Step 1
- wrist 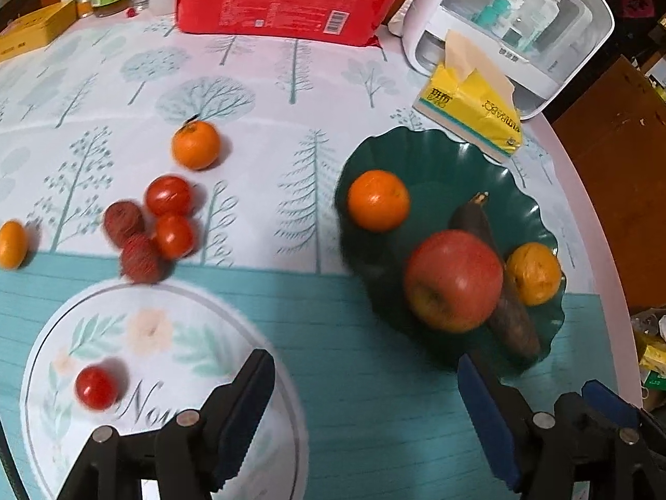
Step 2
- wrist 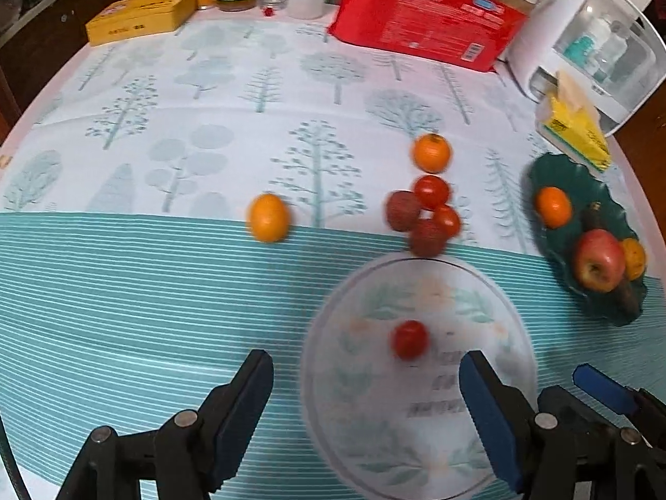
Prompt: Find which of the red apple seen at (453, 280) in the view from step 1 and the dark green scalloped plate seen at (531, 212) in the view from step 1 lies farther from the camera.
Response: The more distant is the dark green scalloped plate.

